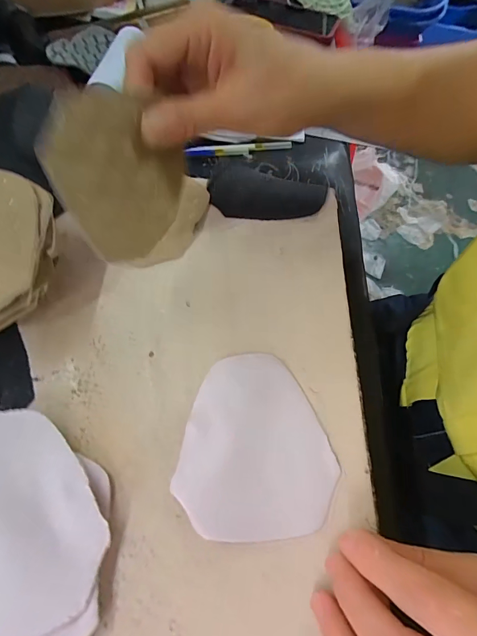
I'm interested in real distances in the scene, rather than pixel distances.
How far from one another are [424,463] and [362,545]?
17.1cm

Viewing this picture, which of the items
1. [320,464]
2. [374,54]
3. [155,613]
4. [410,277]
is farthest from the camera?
[410,277]

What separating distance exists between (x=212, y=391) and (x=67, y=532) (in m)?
0.100

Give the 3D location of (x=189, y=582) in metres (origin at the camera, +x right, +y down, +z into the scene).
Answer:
(-0.024, 0.130, 0.180)

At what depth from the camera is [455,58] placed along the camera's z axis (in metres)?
0.256

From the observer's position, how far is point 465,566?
0.170 m

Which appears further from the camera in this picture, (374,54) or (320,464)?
(374,54)

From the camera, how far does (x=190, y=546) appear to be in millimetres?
188

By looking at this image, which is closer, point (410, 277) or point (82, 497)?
point (82, 497)

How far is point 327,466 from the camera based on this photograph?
8.16 inches

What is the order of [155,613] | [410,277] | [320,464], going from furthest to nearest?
[410,277], [320,464], [155,613]

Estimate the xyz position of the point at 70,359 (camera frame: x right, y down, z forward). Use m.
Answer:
(-0.108, 0.027, 0.236)

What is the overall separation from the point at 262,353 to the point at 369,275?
3.605ft

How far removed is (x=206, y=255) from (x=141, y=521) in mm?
182

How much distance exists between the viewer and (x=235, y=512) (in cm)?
19.0

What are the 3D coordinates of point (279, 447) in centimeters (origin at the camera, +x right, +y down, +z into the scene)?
(2.3, 7.4, 20.7)

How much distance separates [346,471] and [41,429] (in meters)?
0.171

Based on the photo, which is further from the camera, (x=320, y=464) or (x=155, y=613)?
(x=320, y=464)

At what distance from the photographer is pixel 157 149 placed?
20.8 cm

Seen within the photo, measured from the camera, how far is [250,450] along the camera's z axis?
0.205 meters

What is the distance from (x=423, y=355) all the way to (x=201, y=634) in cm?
26.7

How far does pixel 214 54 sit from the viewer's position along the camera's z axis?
0.638ft

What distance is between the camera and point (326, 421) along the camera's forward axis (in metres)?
0.221
